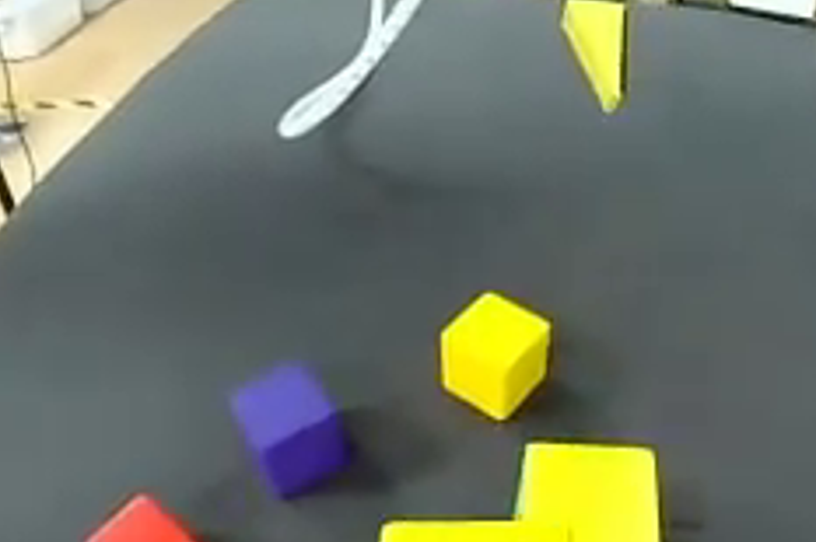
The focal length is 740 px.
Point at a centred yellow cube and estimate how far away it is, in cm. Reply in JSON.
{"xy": [495, 344], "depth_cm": 27.2}
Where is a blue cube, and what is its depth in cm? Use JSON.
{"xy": [285, 414], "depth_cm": 24.6}
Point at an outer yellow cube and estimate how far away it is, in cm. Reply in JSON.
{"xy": [590, 487], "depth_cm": 16.0}
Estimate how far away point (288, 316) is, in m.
0.322
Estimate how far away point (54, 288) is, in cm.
33.2
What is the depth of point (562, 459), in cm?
16.5
